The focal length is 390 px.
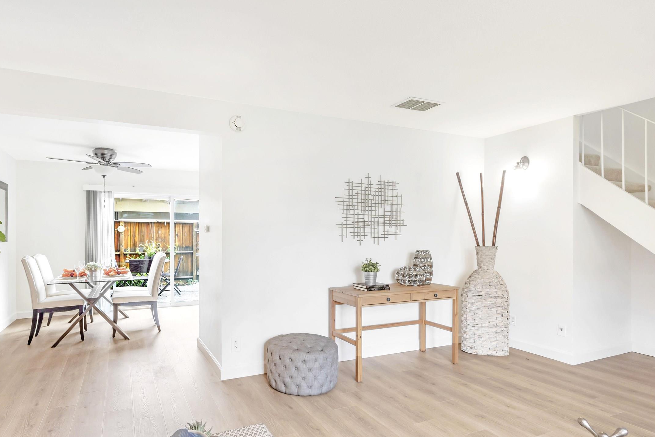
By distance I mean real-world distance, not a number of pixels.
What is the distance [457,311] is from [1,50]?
4.30 meters

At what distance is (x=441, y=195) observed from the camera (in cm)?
470

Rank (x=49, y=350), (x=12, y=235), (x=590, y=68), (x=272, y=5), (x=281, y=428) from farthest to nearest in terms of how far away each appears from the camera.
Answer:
1. (x=12, y=235)
2. (x=49, y=350)
3. (x=590, y=68)
4. (x=281, y=428)
5. (x=272, y=5)

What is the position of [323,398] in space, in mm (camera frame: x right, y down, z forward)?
(-46, 1411, 2993)

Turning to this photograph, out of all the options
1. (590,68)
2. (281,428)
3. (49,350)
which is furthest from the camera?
(49,350)

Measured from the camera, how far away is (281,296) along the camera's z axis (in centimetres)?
360

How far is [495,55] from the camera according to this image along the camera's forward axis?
280 centimetres

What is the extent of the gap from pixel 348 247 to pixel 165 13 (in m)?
2.63

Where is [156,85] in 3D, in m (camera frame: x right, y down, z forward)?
(-1.34, -1.02, 2.95)

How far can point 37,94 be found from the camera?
2594mm

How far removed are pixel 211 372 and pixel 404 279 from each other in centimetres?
208

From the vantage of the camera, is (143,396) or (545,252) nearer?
(143,396)

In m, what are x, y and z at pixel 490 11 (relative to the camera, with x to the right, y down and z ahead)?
(0.84, -1.09, 2.27)

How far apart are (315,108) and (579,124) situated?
105 inches

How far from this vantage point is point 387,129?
434 cm

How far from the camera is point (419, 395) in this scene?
3.13 meters

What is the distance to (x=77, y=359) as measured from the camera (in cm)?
361

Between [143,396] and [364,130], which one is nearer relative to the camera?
[143,396]

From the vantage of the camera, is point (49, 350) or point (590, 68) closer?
point (590, 68)

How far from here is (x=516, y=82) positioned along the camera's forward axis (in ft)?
10.8

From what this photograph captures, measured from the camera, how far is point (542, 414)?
9.44ft

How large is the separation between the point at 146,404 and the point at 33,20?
2.57 m

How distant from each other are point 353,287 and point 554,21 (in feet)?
8.01
